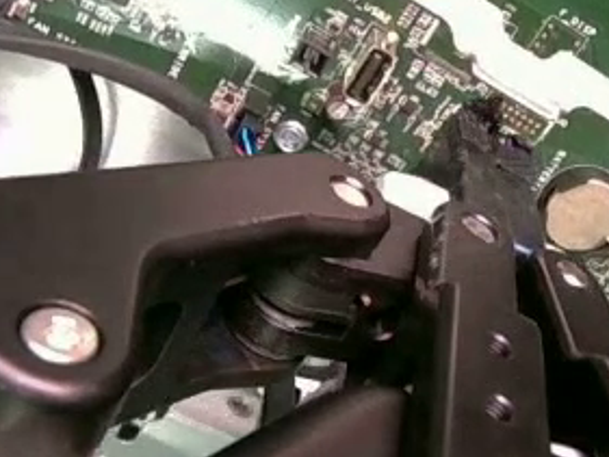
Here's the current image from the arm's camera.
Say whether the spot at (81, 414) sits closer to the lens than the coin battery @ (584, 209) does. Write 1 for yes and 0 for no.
1
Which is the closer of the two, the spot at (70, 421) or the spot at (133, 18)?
spot at (70, 421)
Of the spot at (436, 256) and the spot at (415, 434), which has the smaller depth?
spot at (415, 434)
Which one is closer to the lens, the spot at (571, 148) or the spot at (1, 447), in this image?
spot at (1, 447)
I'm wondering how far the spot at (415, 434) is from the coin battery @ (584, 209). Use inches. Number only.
5.4
